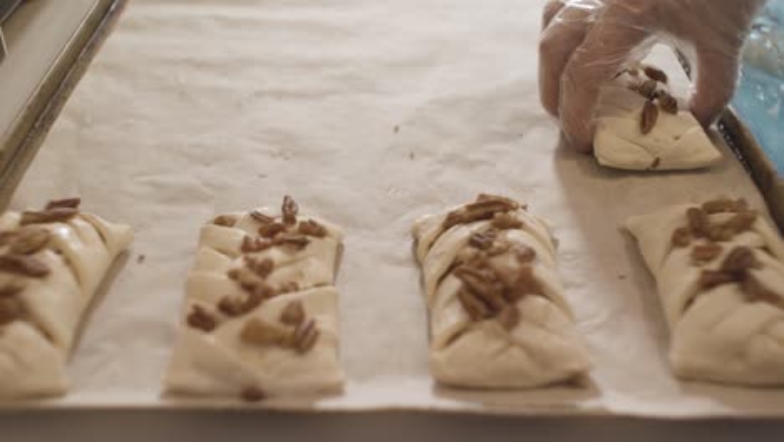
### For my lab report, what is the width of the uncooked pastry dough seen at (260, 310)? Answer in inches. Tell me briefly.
The uncooked pastry dough seen at (260, 310) has a width of 2.7 inches.

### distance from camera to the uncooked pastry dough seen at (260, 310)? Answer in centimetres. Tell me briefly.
The camera is separated from the uncooked pastry dough seen at (260, 310) by 50.7 centimetres.

